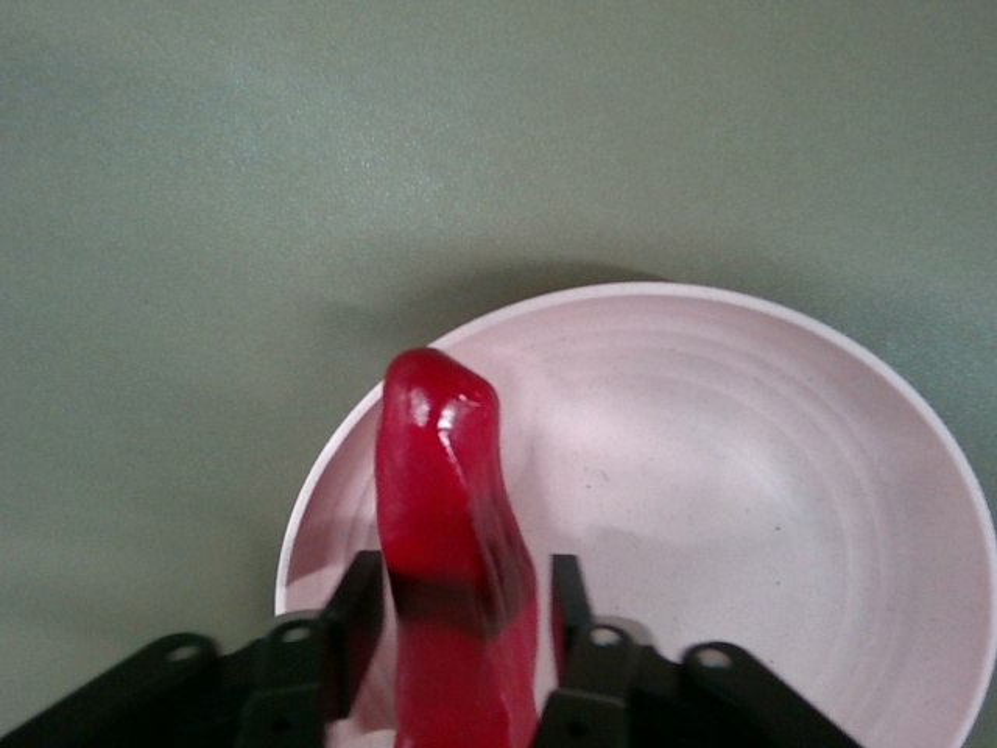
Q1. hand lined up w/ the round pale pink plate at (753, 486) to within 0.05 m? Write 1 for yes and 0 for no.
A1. 0

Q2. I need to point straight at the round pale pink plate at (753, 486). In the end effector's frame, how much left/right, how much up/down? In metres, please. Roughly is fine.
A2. The gripper should go 0.08 m right and 0.03 m up.

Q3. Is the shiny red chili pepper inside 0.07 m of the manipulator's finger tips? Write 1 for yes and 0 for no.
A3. 1

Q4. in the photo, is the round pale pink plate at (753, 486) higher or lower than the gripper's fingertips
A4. The round pale pink plate at (753, 486) is higher in the photo.

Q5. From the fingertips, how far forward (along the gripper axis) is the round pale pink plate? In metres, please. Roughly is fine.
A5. Around 0.02 m forward.

